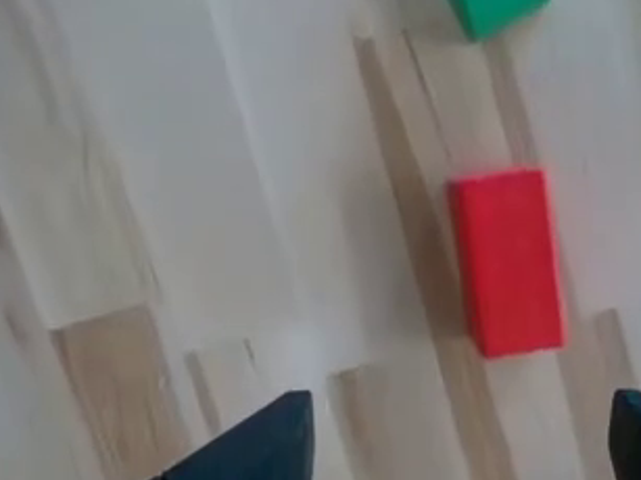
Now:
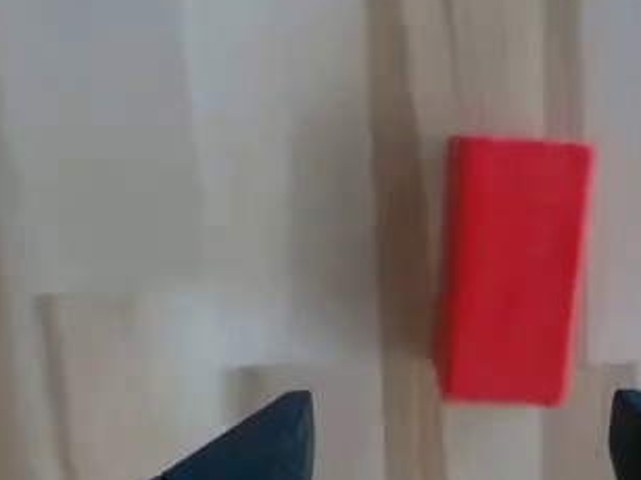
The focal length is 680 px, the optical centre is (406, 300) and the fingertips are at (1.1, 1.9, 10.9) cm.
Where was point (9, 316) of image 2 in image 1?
[168, 368]
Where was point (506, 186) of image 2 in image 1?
[492, 208]
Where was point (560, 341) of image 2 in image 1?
[553, 301]
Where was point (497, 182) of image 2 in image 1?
[485, 206]
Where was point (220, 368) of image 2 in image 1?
[324, 375]
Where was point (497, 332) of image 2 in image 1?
[510, 305]
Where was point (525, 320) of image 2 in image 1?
[526, 293]
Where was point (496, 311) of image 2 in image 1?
[505, 291]
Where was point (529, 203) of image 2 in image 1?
[509, 216]
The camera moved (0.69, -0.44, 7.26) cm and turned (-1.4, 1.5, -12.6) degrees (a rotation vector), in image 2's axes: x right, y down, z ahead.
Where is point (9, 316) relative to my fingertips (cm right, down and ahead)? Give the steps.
Match in image 1: (168, 368)
Lens distortion: small
Without the rotation = (168, 368) rotated by (1.4, -1.5, 12.6) degrees = (141, 296)
Parallax in x = 141 - 9 = 132 px
Pixels from centre = 141 - 406 = -265 px
Depth = (focal length · move right - pixels from centre · move ahead) / parallax = (680 · 0.69 - (-265) · 7.26) / 132 = (469.2 - (-1923.9)) / 132 = 2393.1 / 132 = 18.1 cm
Right of the camera = (x - centre x) · depth / focal length = (9 - 406) · 18.1 / 680 = -10.6 cm
Down from the camera = (y - centre y) · depth / focal length = (316 - 300) · 18.1 / 680 = 0.4 cm
From the fingertips = (right, down, depth) - fingertips = (-10.6, 0.4, 18.1) - (1.1, 1.9, 10.9) = (-11.7, -1.5, 7.2) cm
If I closed now, would that point be between the fingertips? no
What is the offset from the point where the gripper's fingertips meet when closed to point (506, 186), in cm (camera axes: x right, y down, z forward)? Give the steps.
Match in image 1: (492, 208)
Lens distortion: small
Without the rotation = (492, 208) rotated by (1.4, -1.5, 12.6) degrees = (494, 211)
Parallax in y = 211 - 186 = 25 px
Pixels from centre = 211 - 300 = -89 px
Depth = (focal length · move down - pixels from centre · move ahead) / parallax = (680 · (-0.44) - (-89) · 7.26) / 25 = (-299.2 - (-646.14)) / 25 = 346.94 / 25 = 13.9 cm
Right of the camera = (x - centre x) · depth / focal length = (506 - 406) · 13.9 / 680 = 2.0 cm
Down from the camera = (y - centre y) · depth / focal length = (186 - 300) · 13.9 / 680 = -2.3 cm
From the fingertips = (right, down, depth) - fingertips = (2.0, -2.3, 13.9) - (1.1, 1.9, 10.9) = (0.9, -4.2, 3.0) cm
If I closed now, would that point be between the fingertips? no
